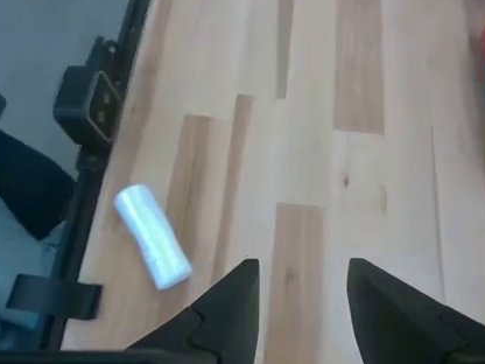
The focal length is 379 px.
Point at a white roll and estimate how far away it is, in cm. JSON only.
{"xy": [153, 234], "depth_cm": 26.9}
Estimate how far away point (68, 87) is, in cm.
27.2
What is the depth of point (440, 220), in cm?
30.6
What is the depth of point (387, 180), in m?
0.317
